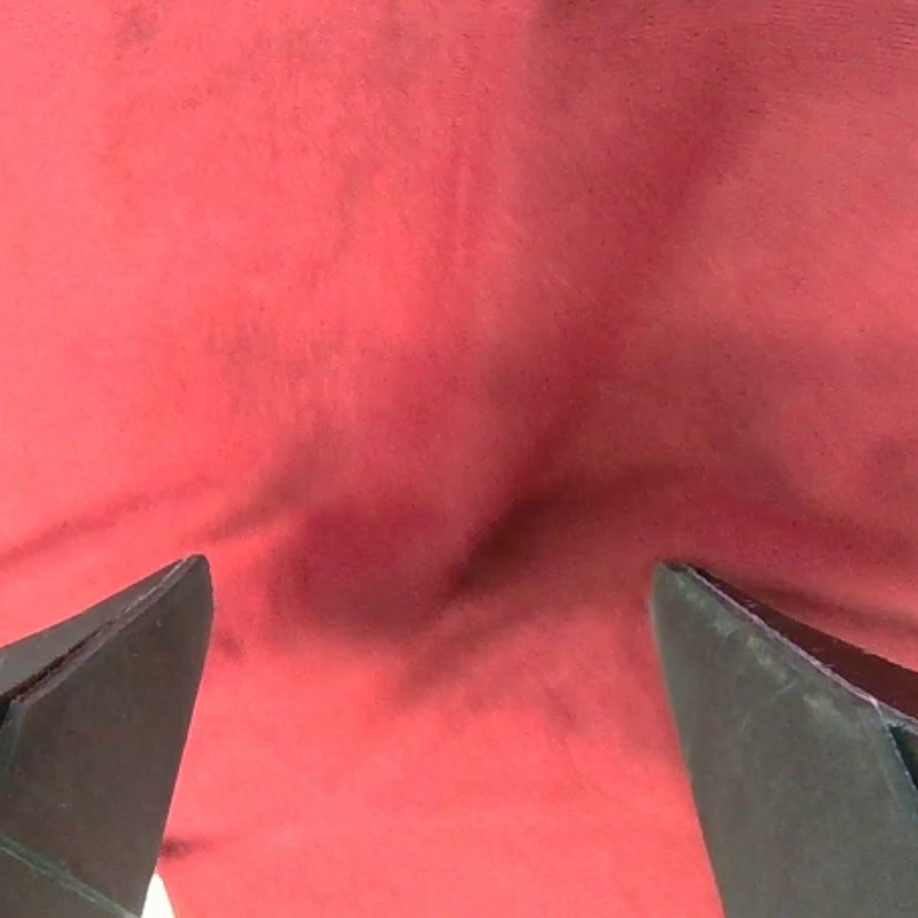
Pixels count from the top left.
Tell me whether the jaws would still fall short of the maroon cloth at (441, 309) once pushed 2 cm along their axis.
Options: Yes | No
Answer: Yes
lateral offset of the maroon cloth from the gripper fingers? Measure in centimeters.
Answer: Right by 0.2 cm.
